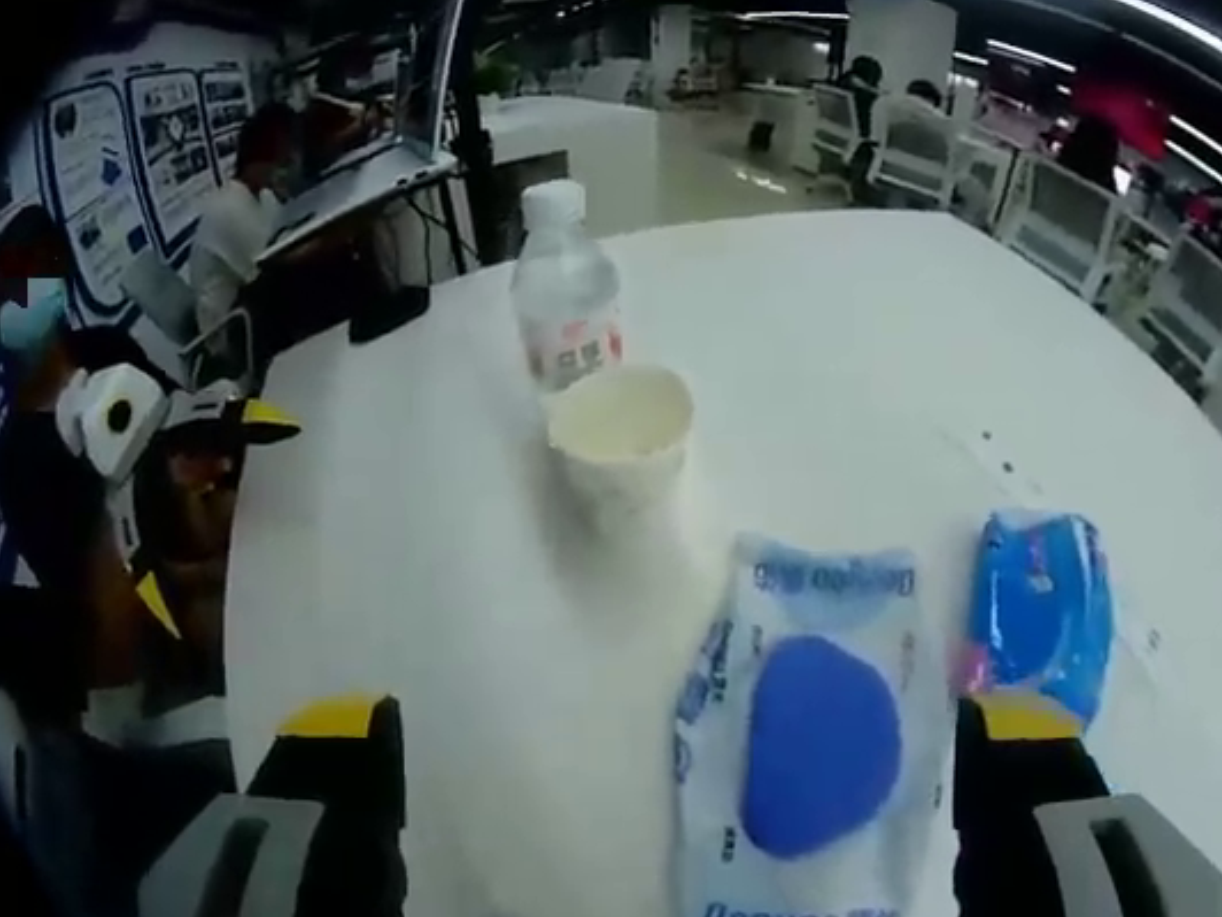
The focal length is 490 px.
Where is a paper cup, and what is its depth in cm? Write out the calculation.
Pixel: (621, 421)
Edges: (562, 470), (692, 405)
Apparent span = sqrt((692 - 562)^2 + (470 - 405)^2) = 145 px
Physical span: about 7.0 cm
Depth = focal length * physical span / apparent span = 490 * 7.0 / 145 = 23.7 cm
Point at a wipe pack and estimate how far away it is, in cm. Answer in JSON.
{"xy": [816, 704], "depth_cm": 20.8}
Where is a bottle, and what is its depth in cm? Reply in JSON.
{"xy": [566, 279], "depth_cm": 22.5}
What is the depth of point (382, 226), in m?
1.124
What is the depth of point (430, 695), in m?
0.217
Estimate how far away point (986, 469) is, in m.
0.328
